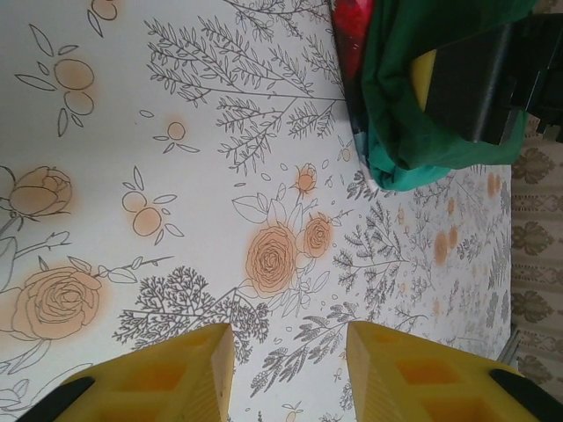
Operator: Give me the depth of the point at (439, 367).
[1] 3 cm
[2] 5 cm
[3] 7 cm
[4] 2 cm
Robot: [3]
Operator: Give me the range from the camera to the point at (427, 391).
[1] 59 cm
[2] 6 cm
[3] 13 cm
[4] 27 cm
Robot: [2]
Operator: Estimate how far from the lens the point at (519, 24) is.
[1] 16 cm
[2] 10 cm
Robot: [1]
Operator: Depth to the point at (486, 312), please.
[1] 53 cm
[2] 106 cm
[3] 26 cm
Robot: [1]
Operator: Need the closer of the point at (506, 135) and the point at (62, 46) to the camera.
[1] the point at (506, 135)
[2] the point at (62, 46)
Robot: [2]
